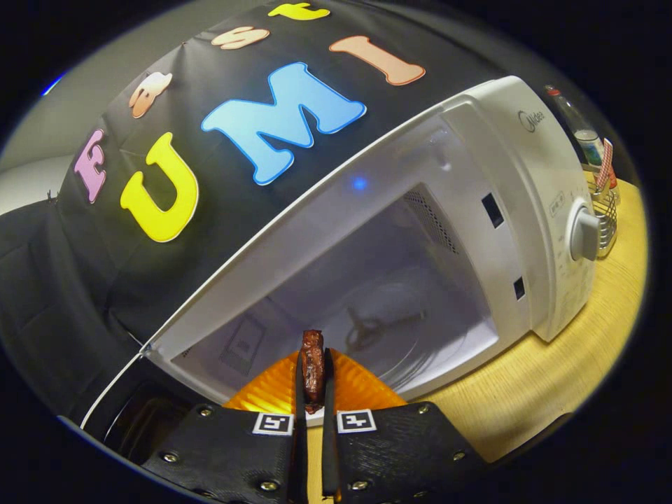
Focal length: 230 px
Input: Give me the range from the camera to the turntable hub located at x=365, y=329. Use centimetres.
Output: 29.7
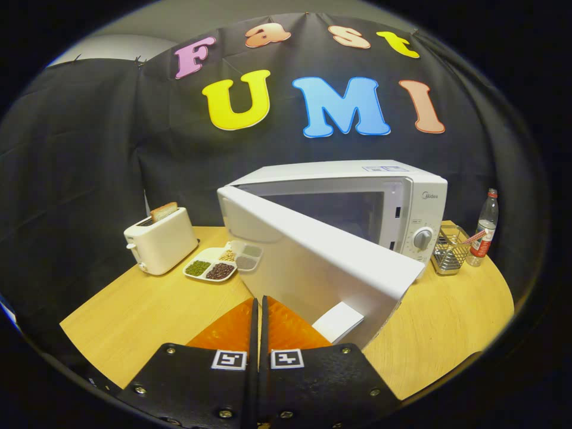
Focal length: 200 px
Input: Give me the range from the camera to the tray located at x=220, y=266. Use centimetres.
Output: 48.5
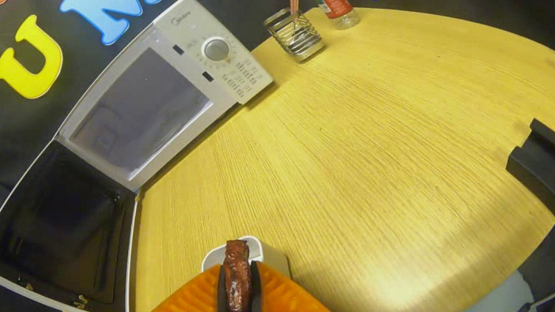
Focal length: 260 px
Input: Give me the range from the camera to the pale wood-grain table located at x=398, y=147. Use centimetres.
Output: 23.7
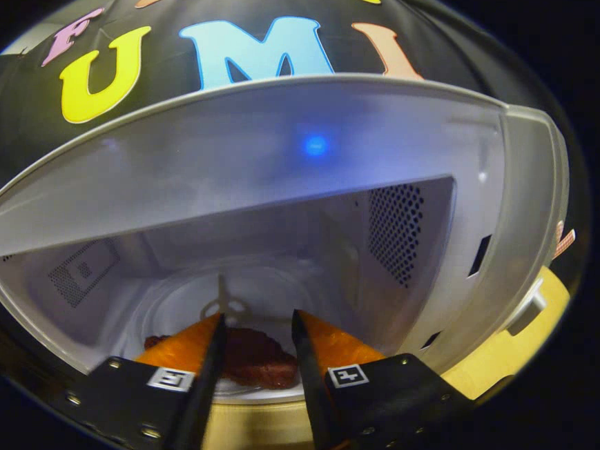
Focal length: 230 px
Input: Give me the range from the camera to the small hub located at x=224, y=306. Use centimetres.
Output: 23.0
